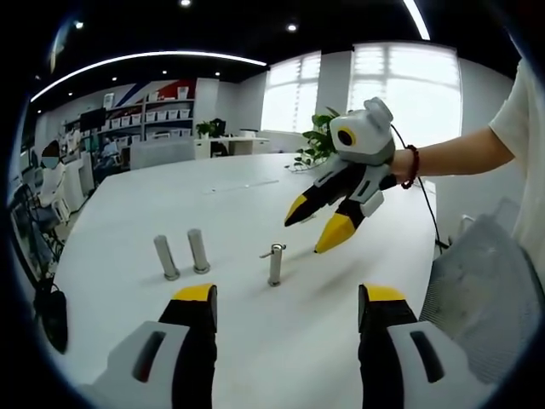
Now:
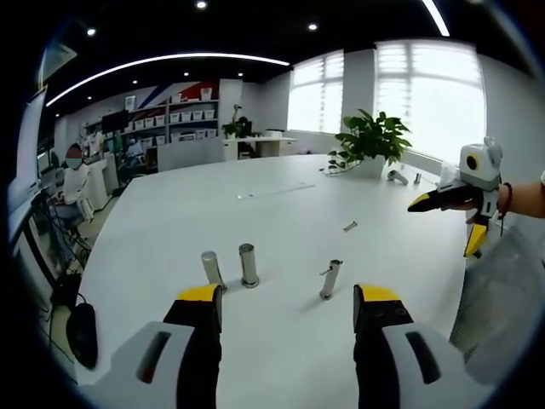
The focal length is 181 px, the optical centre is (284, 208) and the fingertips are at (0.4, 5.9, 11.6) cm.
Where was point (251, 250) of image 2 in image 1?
[199, 235]
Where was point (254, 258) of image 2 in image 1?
[202, 243]
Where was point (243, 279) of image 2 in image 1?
[194, 265]
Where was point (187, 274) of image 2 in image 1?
[150, 264]
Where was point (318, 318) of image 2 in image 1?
[269, 302]
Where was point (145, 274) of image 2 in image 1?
[113, 265]
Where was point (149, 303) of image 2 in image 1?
[116, 290]
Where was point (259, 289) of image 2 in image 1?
[210, 274]
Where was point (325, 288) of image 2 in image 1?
[272, 276]
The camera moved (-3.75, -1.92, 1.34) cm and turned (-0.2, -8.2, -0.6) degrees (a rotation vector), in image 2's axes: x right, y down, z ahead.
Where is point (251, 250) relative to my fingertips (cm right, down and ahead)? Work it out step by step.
Same point in image 1: (199, 235)
Lens distortion: too large to triangulate
Estimated depth ≈ 21.8 cm
Right of the camera ≈ -4.1 cm
Down from the camera ≈ 5.2 cm
Offset = (right, down, depth) - fingertips = (-4.1, 5.2, 21.8) - (0.4, 5.9, 11.6) = (-4.5, -0.7, 10.2) cm
Between the fingers? no
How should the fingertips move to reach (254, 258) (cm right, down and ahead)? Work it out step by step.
Same point in image 1: (202, 243)
Lens distortion: too large to triangulate
Estimated depth ≈ 22.5 cm
Right of the camera ≈ -4.0 cm
Down from the camera ≈ 6.4 cm
Offset = (right, down, depth) - fingertips = (-4.0, 6.4, 22.5) - (0.4, 5.9, 11.6) = (-4.4, 0.5, 10.9) cm
Between the fingers? no
